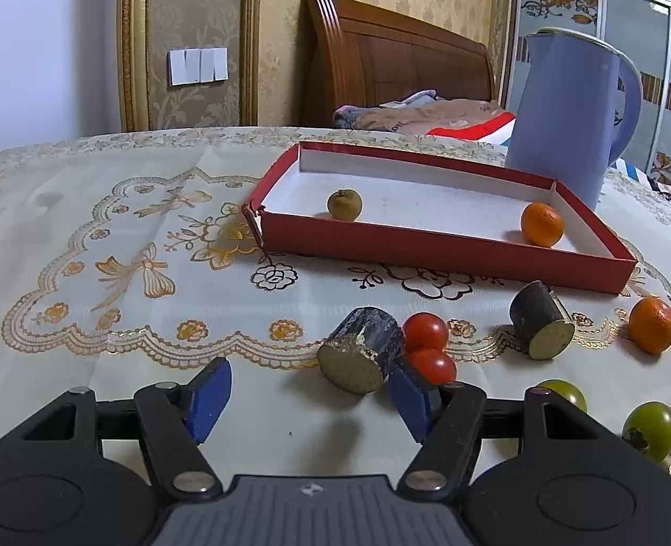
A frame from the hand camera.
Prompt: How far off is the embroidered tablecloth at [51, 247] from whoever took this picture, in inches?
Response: About 10.6 in

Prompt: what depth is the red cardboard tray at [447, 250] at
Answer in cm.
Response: About 27.4 cm

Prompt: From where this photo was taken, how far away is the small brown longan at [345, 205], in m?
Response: About 0.328 m

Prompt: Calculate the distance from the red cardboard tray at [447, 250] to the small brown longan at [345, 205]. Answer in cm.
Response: About 9.8 cm

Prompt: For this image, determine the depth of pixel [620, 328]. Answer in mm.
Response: About 248 mm

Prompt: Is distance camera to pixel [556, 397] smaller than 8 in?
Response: Yes

